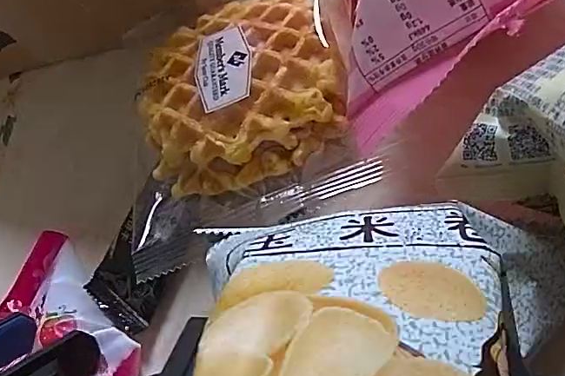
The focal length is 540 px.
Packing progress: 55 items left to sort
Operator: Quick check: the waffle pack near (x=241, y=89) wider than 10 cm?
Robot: No
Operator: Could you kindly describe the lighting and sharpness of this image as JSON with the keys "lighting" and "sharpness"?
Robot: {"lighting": "dim and uneven", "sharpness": "slightly soft"}
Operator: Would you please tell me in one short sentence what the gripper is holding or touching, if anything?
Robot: The dark parts at the lower left overlap a red-and-white packet, but it isn't clear whether they are touching it.
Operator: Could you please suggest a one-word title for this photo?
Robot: Snacks
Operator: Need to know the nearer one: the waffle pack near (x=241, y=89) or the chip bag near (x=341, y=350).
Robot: That would be the chip bag.
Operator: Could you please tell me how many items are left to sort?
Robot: 55 items
